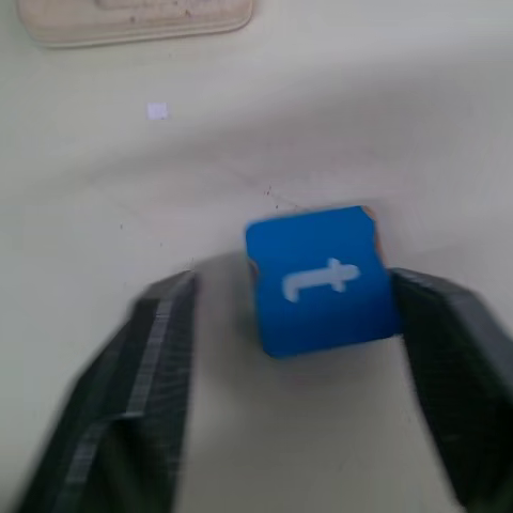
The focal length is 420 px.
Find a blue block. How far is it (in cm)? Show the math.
Position in the image: (321, 277)
Edge pixels: (308, 214), (332, 347)
Span in the image = √((332 - 308)² + (347 - 214)²) = 135 px
True span ≈ 3.1 cm
Distance from the camera = focal length · true span / span in the image = 420 · 3.1 / 135 = 9.6 cm
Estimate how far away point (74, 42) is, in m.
0.109
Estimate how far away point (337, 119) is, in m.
0.113
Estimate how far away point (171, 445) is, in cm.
6.9
